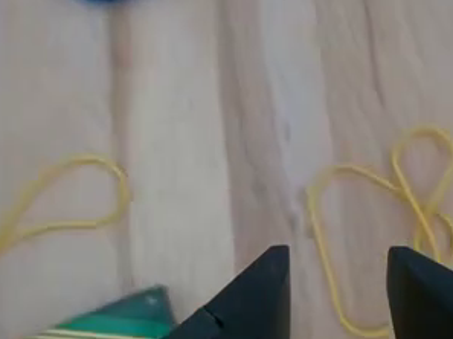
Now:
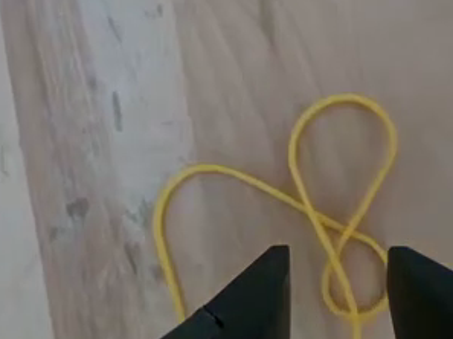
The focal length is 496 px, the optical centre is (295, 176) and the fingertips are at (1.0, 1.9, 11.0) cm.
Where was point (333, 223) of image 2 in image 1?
[421, 202]
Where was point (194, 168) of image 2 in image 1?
[336, 166]
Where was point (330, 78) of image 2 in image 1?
[415, 120]
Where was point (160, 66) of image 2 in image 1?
[314, 107]
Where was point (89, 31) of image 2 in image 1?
[272, 81]
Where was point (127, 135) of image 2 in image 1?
[292, 147]
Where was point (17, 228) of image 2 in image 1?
[218, 199]
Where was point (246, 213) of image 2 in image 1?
[367, 195]
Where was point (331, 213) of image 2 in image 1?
[420, 197]
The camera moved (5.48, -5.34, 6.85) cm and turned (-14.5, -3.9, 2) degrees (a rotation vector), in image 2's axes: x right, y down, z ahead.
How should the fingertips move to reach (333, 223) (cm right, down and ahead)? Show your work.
Match in image 1: (421, 202)
Lens distortion: small
Corrected for the turn = (421, 202) rotated by (14.5, 3.9, -2) degrees = (459, 69)
Disparity in y = 69 − 223 = -154 px
Pixels from centre = 69 − 176 = -107 px
Depth = (focal length × move down − pixels from centre × move ahead) ÷ disparity = (496 × (-5.34) − (-107) × 6.85) ÷ (-154) = (-2648.64 − (-732.95)) ÷ (-154) = -1915.69 ÷ (-154) = 12.4 cm
Right of the camera = (x − centre x) × depth ÷ focal length = (333 − 295) × 12.4 ÷ 496 = 0.9 cm
Down from the camera = (y − centre y) × depth ÷ focal length = (223 − 176) × 12.4 ÷ 496 = 1.2 cm
Offset = (right, down, depth) − fingertips = (0.9, 1.2, 12.4) − (1.0, 1.9, 11.0) = (-0.1, -0.7, 1.4) cm
Would closing now pinch that exact spot? no
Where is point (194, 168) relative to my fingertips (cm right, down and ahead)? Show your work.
Match in image 1: (336, 166)
Lens distortion: small
Corrected for the turn = (336, 166) rotated by (14.5, 3.9, -2) degrees = (370, 34)
Disparity in x = 370 − 194 = 176 px
Pixels from centre = 370 − 295 = 75 px
Depth = (focal length × move right − pixels from centre × move ahead) ÷ disparity = (496 × 5.48 − 75 × 6.85) ÷ 176 = (2718.08 − 513.75) ÷ 176 = 2204.33 ÷ 176 = 12.5 cm
Right of the camera = (x − centre x) × depth ÷ focal length = (194 − 295) × 12.5 ÷ 496 = -2.5 cm
Down from the camera = (y − centre y) × depth ÷ focal length = (168 − 176) × 12.5 ÷ 496 = -0.2 cm
Offset = (right, down, depth) − fingertips = (-2.5, -0.2, 12.5) − (1.0, 1.9, 11.0) = (-3.5, -2.1, 1.5) cm
Would closing now pinch that exact spot? no
